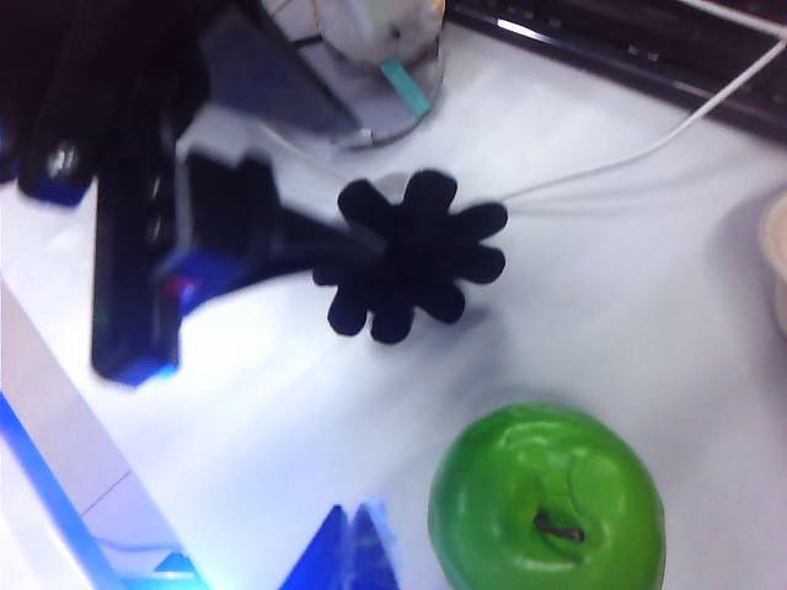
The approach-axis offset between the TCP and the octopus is six inches.
